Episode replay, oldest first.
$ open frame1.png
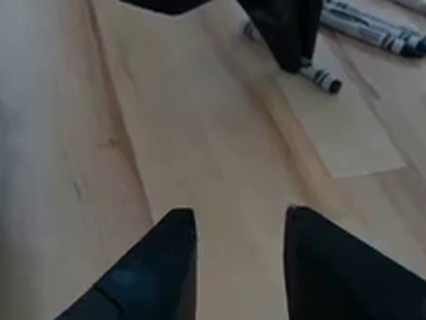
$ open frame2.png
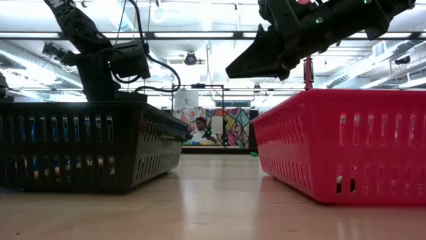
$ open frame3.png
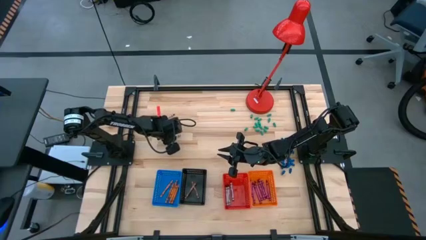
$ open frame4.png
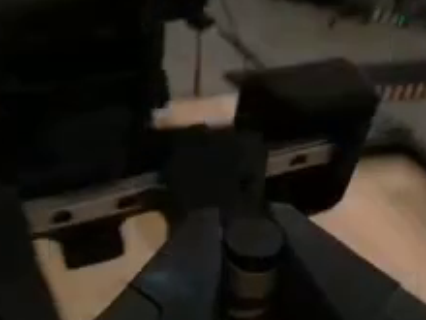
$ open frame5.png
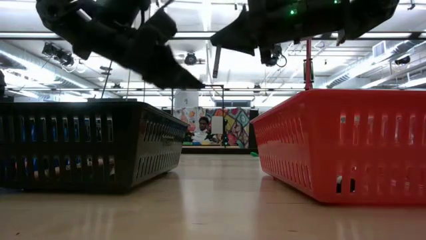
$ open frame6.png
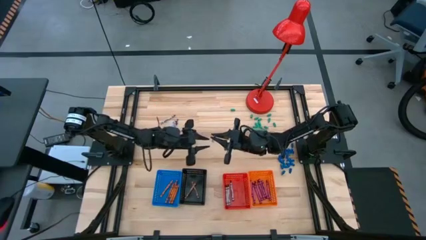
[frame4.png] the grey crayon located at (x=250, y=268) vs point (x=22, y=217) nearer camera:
the grey crayon located at (x=250, y=268)
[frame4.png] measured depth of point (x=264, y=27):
390.4 centimeters
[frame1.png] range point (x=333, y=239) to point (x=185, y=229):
2.2 centimeters
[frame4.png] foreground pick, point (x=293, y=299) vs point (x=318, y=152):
point (x=293, y=299)
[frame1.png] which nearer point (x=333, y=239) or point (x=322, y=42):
point (x=333, y=239)
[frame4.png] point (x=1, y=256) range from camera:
15.8 centimeters
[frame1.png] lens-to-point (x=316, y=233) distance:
9.6 centimeters
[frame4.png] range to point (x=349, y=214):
54.9 centimeters
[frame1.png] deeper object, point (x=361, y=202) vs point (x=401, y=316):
point (x=361, y=202)
